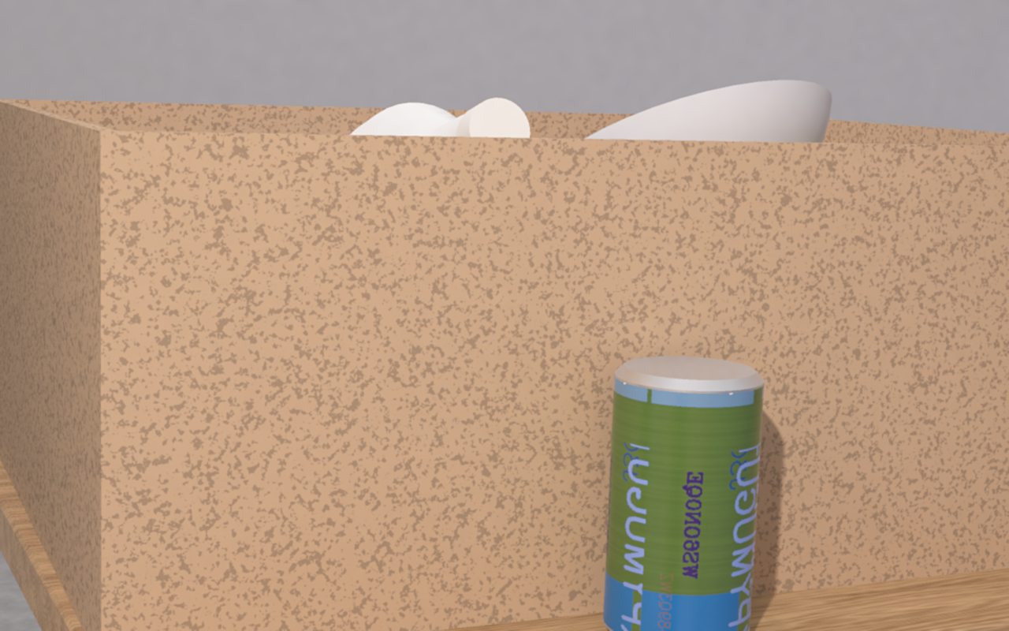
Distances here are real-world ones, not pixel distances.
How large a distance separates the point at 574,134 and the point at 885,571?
440 millimetres

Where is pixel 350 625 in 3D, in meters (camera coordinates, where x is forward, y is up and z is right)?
(0.719, -0.136, -0.068)

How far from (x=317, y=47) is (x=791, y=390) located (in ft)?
9.454

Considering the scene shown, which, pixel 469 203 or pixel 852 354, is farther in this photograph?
pixel 852 354

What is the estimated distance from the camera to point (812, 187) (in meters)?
0.778

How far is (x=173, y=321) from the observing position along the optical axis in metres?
0.668

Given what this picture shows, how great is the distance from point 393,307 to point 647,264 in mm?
123

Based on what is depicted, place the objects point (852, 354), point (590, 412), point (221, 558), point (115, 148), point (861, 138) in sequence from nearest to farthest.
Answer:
1. point (115, 148)
2. point (221, 558)
3. point (590, 412)
4. point (852, 354)
5. point (861, 138)

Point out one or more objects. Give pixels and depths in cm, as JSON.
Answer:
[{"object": "can", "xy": [683, 494], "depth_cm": 70.1}]

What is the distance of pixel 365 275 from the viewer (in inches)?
27.43

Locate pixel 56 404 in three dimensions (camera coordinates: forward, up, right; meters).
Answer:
(0.779, -0.042, -0.213)

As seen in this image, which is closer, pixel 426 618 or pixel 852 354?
pixel 426 618

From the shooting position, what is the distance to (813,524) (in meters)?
0.808

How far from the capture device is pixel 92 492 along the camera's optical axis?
2.252 ft

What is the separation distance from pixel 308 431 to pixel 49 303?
0.575ft

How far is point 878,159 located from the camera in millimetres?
790

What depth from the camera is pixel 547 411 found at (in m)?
0.741

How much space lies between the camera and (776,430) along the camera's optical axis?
79.1cm
